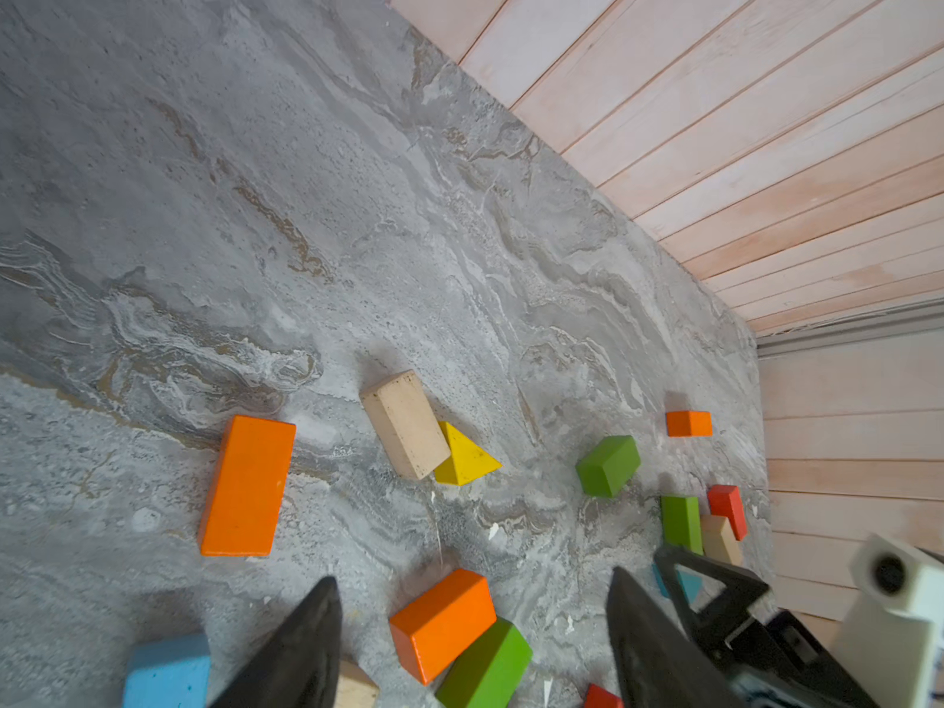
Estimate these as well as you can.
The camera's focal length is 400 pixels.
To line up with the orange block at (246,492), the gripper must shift left.
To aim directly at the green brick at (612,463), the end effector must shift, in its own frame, down.
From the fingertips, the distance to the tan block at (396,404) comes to 153 millimeters.
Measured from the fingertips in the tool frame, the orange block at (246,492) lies 107 millimeters to the left, 48 millimeters down and 78 millimeters forward.
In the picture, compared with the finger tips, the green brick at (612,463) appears higher.
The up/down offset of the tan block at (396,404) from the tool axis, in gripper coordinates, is 41 millimeters down.
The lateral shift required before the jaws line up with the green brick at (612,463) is 125 millimeters to the right.
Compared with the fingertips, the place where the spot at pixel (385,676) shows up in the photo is lower.
